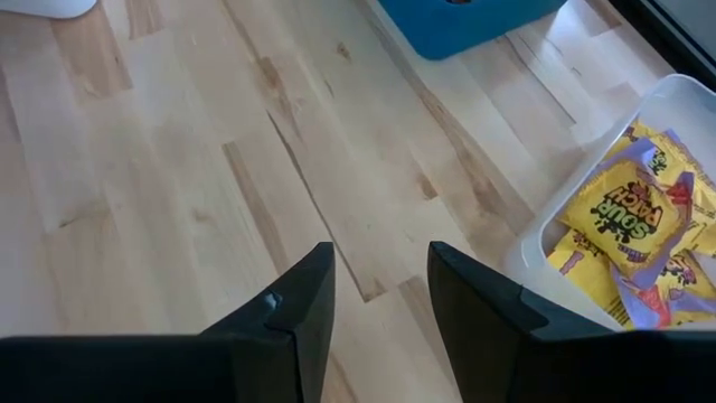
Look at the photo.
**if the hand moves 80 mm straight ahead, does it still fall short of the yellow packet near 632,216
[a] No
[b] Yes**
[b]

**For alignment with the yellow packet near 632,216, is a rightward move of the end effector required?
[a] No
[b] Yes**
[b]

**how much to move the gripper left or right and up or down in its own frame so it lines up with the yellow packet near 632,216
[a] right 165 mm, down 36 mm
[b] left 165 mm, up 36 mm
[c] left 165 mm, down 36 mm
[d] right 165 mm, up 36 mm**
[a]

